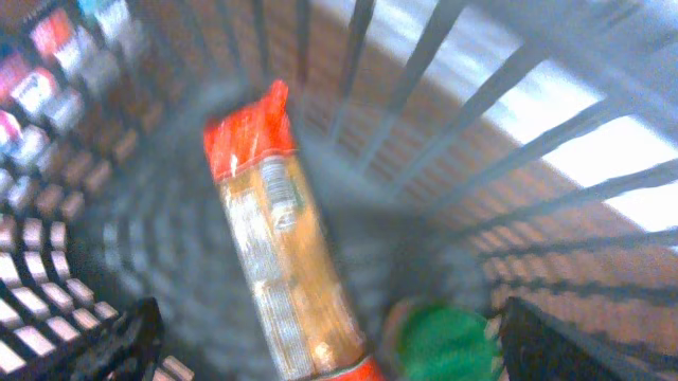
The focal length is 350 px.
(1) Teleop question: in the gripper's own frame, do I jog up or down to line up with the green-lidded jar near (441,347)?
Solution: down
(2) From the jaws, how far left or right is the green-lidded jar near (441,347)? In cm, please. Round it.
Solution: 7cm right
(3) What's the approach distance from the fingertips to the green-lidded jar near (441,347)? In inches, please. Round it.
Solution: 4in
